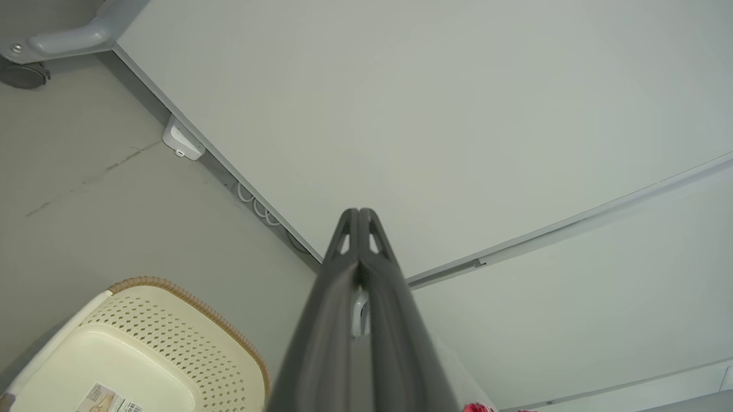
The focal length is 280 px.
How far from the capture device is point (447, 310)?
1.01m

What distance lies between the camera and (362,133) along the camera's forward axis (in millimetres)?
651

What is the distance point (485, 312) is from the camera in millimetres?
1011

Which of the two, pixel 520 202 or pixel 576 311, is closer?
pixel 520 202

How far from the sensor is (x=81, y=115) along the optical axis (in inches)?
20.34

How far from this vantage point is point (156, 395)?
0.42 meters

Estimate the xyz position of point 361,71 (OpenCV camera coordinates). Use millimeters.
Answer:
(-5, -257, 577)

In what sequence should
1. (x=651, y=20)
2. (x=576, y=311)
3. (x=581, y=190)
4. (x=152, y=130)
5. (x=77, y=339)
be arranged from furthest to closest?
(x=576, y=311) → (x=581, y=190) → (x=152, y=130) → (x=651, y=20) → (x=77, y=339)

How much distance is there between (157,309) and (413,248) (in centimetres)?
63.3

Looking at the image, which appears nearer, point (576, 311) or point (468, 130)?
point (468, 130)

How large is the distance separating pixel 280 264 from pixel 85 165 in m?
0.49

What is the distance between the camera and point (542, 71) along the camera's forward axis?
563mm

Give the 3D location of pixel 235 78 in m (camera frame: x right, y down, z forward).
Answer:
(-0.271, -0.250, 0.593)

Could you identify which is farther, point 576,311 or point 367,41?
point 576,311

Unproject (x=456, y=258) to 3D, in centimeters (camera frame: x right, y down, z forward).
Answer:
(28.4, 19.0, 86.1)

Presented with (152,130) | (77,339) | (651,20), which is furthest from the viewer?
(152,130)

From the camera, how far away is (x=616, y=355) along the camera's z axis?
1121 millimetres

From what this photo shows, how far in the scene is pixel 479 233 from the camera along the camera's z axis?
805mm

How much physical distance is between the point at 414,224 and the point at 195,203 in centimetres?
56.0

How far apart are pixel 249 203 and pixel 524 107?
74.7 centimetres

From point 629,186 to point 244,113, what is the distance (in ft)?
3.17

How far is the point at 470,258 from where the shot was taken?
0.86m

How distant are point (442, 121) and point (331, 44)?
0.930 ft
